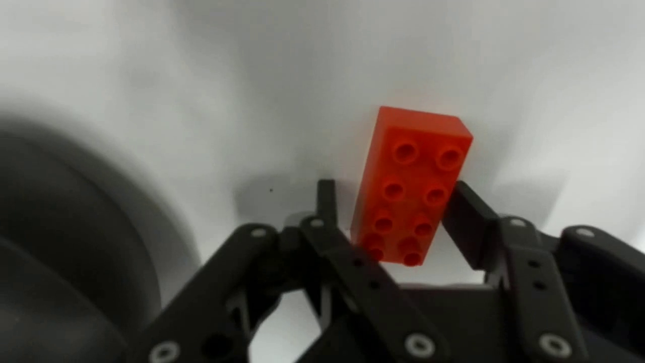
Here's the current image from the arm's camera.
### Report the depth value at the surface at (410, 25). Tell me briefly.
Looks like 12.5 cm.

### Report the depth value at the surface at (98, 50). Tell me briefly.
Looks like 13.1 cm.

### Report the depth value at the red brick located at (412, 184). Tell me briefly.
Looks like 13.7 cm.

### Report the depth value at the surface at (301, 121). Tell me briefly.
Looks like 14.5 cm.

